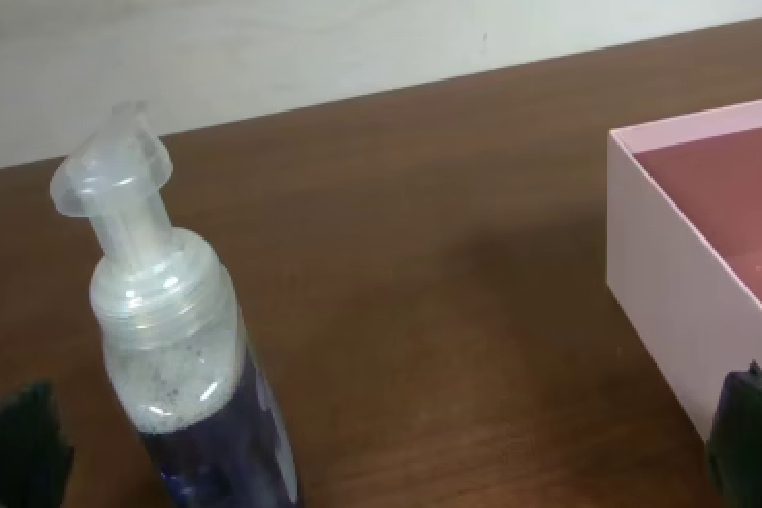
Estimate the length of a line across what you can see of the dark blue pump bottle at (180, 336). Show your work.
Actual size ≈ 4.2 cm
Edges: (106, 363), (240, 315)
Apparent size = √((240 − 106)² + (363 − 315)²) = 142 px
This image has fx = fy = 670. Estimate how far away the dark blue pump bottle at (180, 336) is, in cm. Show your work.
Distance from the camera = focal length × actual size / apparent size = 670 × 4.2 / 142 = 19.8 cm
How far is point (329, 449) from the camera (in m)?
0.298
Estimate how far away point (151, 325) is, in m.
0.197
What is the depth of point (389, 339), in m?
0.351
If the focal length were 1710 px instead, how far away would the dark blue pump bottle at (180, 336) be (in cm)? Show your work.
Distance from the camera = focal length × actual size / apparent size = 1710 × 4.2 / 142 = 50.6 cm
